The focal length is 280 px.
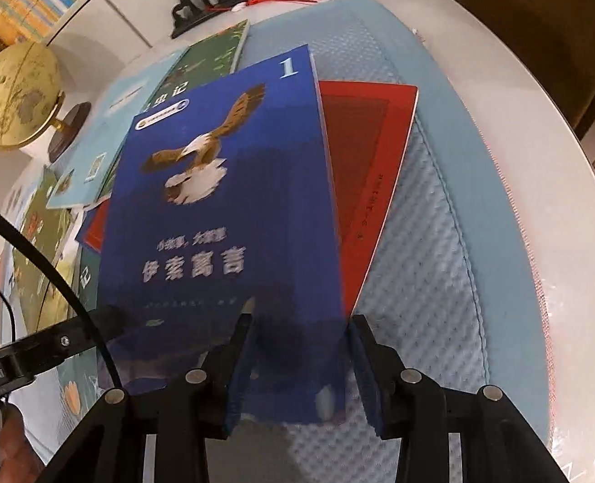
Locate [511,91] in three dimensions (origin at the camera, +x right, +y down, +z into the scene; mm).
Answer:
(158, -113, 140)

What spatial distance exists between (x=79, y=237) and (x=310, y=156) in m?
0.219

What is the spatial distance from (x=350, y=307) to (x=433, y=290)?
0.039 m

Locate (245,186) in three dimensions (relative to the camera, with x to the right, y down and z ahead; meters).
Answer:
(-0.027, -0.029, 0.146)

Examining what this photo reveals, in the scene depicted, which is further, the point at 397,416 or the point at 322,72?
the point at 322,72

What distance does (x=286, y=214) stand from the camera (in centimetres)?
13.4

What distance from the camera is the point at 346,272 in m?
0.124

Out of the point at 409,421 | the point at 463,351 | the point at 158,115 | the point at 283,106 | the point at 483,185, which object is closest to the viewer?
the point at 409,421

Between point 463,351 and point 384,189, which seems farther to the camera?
point 384,189

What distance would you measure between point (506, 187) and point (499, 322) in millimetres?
73

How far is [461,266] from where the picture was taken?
11.4 centimetres

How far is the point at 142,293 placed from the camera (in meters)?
0.148

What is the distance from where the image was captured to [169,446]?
4.7cm

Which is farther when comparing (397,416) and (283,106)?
(283,106)

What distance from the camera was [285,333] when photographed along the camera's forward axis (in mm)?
120

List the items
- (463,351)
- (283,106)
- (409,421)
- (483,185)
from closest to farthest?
(409,421) → (463,351) → (483,185) → (283,106)

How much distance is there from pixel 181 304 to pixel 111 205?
111 mm

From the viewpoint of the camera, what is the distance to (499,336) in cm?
9.9

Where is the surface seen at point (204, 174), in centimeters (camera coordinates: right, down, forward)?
(-5.5, -4.1, 15.8)

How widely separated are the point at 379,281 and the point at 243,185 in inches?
3.34

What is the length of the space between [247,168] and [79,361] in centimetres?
21.6

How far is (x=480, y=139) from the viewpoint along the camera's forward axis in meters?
0.130

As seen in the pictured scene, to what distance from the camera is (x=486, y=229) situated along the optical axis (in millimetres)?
115
